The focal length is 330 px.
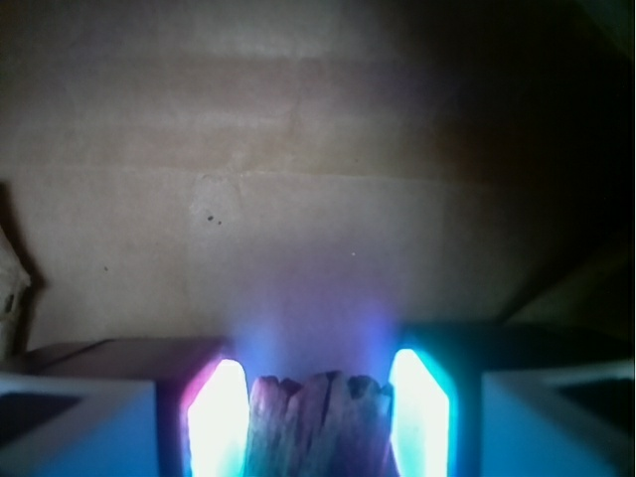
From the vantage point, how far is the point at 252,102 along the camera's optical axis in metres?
0.093

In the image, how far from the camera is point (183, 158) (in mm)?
96

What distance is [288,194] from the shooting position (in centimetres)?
9.4

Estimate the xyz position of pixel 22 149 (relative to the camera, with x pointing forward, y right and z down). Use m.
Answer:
(0.090, -0.083, -0.028)

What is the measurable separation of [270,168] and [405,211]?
0.132ft

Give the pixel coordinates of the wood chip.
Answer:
(318,421)

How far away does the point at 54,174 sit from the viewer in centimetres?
9.2

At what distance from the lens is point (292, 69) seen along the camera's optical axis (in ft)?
0.295

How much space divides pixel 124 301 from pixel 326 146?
74 mm

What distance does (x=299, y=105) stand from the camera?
92 mm

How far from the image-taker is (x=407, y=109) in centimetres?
9.1

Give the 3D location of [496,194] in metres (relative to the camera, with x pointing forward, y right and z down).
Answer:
(0.091, 0.055, -0.014)

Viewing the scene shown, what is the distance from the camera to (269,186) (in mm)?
94

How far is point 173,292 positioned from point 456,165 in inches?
3.52

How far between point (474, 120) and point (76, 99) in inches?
4.54
